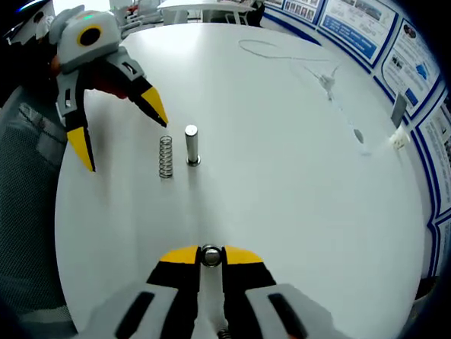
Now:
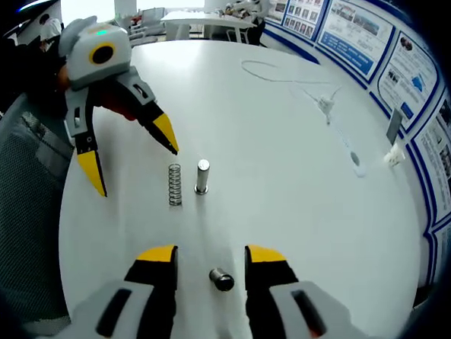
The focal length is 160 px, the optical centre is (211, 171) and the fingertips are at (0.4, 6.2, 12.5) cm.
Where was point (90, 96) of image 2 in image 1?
[81, 78]
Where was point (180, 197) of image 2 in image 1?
[171, 169]
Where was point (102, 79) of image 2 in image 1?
[91, 61]
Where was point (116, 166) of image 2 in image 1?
[109, 146]
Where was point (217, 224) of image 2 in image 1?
[211, 196]
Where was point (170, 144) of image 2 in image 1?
[159, 116]
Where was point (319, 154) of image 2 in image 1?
[320, 129]
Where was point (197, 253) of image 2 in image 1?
[189, 228]
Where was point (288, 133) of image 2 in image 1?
[287, 107]
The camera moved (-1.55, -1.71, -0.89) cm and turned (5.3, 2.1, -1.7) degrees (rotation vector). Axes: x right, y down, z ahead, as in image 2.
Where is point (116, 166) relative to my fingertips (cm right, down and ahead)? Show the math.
Same point in image 1: (109, 146)
Lens distortion: too large to triangulate
Depth ≈ 20.5 cm
Right of the camera ≈ -13.9 cm
Down from the camera ≈ -0.7 cm
From the fingertips = (right, down, depth) - fingertips = (-13.9, -0.7, 20.5) - (0.4, 6.2, 12.5) = (-14.3, -6.9, 8.0) cm
Between the fingers? no
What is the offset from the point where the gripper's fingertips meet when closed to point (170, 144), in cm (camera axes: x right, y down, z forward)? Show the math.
Same point in image 1: (159, 116)
Lens distortion: too large to triangulate
Depth ≈ 17.8 cm
Right of the camera ≈ -4.7 cm
Down from the camera ≈ -3.1 cm
From the fingertips = (right, down, depth) - fingertips = (-4.7, -3.1, 17.8) - (0.4, 6.2, 12.5) = (-5.1, -9.3, 5.3) cm
Between the fingers? no
